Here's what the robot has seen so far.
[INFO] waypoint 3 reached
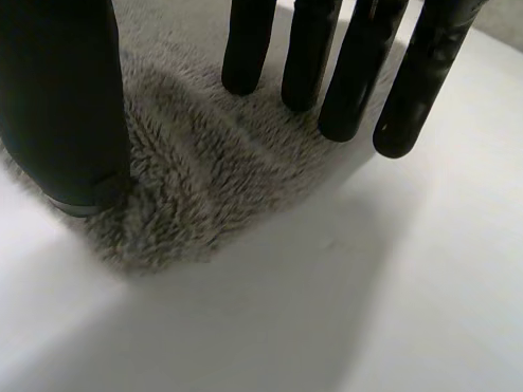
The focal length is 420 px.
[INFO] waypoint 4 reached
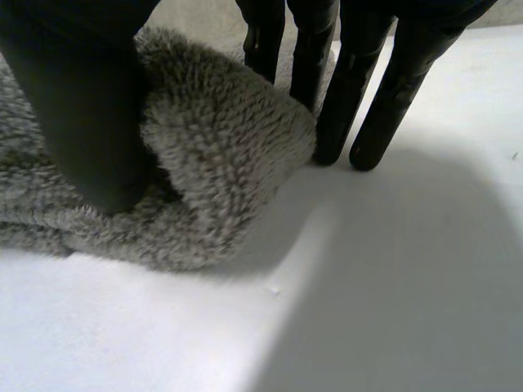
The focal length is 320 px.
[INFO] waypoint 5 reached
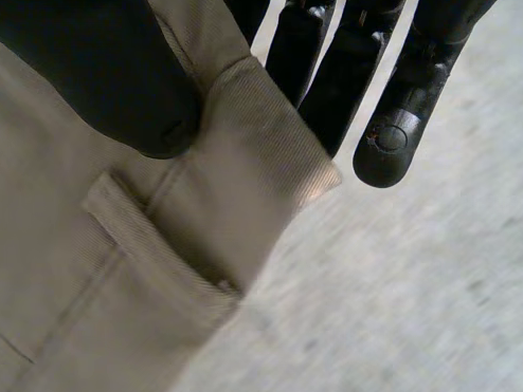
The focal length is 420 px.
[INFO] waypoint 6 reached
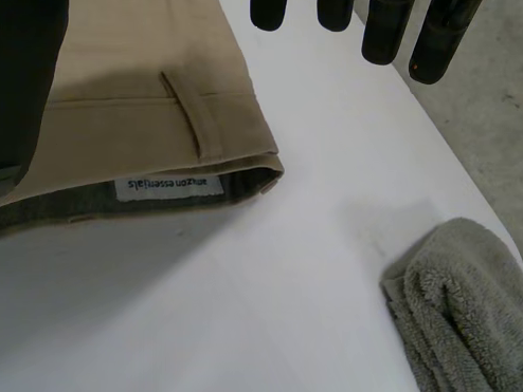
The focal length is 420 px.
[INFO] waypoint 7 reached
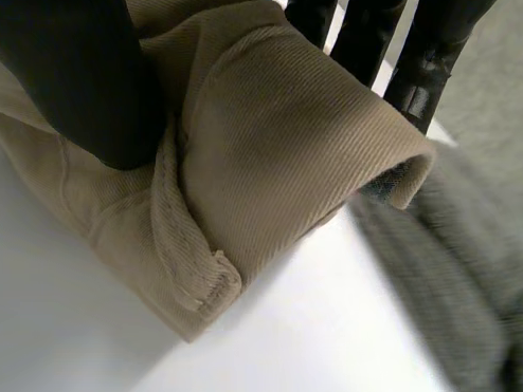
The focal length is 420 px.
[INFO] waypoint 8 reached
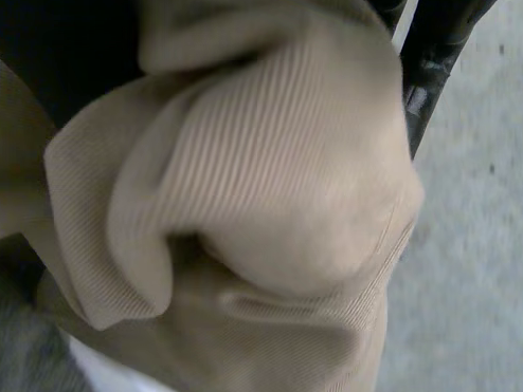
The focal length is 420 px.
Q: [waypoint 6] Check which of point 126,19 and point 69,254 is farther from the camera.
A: Probably point 126,19.
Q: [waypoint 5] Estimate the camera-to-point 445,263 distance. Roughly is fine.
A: About 24 inches from the camera.
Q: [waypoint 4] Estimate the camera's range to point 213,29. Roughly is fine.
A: The camera is 30 inches from point 213,29.
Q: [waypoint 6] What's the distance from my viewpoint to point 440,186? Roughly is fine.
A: Its depth is about 22 inches.
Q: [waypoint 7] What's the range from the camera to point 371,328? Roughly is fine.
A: Around 10 inches.
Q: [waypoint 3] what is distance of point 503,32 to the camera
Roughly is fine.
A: It's about 22 inches away.
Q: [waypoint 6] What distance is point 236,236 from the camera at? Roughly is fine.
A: Looks like 10 inches.
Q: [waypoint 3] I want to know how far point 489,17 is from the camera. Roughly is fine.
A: I'd say 22 inches.
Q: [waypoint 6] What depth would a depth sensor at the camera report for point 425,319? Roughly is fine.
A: Roughly 12 inches.
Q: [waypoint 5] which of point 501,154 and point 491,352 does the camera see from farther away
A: Point 501,154, it's more distant.
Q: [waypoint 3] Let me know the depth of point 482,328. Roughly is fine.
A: It's about 6 inches away.
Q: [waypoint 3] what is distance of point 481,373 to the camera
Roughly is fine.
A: 6 inches.
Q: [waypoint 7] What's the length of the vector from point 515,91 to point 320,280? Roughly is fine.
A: Estimated: 21 inches.
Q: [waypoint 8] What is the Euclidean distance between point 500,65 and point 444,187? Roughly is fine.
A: Looks like 6 inches.
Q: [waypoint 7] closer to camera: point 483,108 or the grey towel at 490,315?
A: Closer: the grey towel at 490,315
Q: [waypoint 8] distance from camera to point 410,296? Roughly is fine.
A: 20 inches, roughly.
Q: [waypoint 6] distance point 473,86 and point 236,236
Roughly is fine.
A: About 21 inches.
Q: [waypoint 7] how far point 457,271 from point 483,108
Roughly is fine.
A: I get 18 inches.
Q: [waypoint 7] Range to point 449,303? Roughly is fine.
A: The camera is 10 inches from point 449,303.
